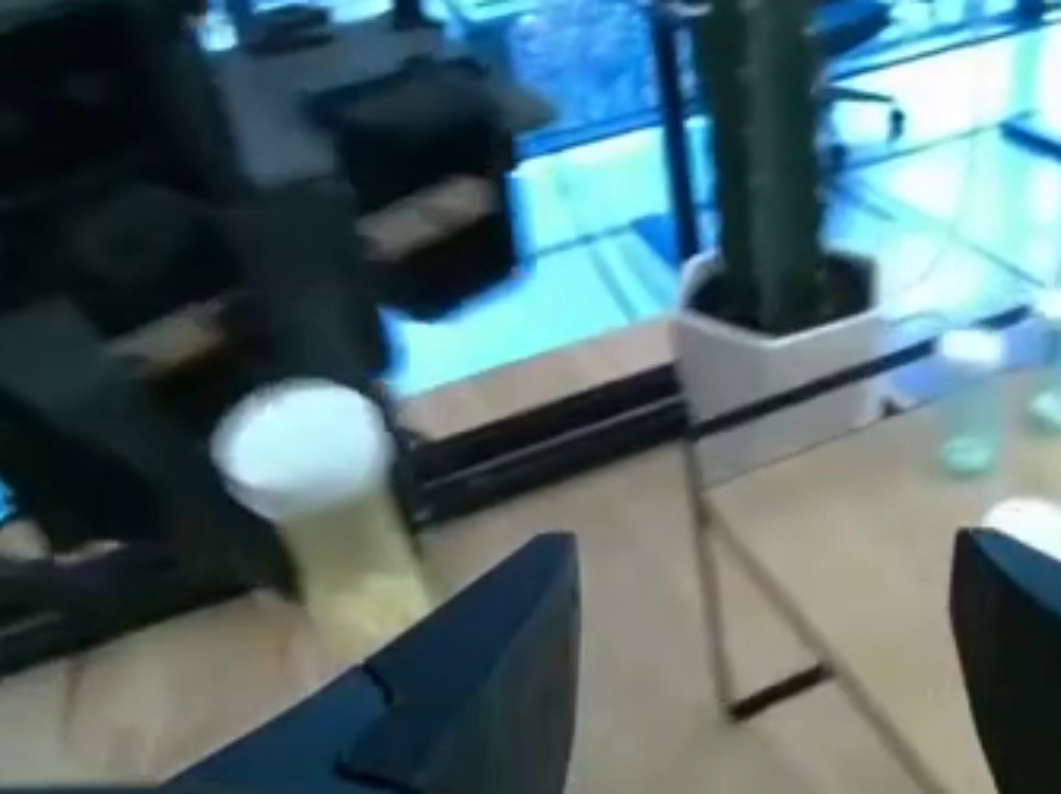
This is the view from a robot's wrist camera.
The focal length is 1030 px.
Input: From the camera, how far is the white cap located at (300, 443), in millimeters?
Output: About 193 mm.
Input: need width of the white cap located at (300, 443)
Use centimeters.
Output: About 3.1 cm.
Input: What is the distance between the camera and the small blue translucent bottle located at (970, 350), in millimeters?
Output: About 430 mm.
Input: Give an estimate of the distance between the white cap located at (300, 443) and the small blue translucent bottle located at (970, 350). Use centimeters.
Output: About 30.6 cm.
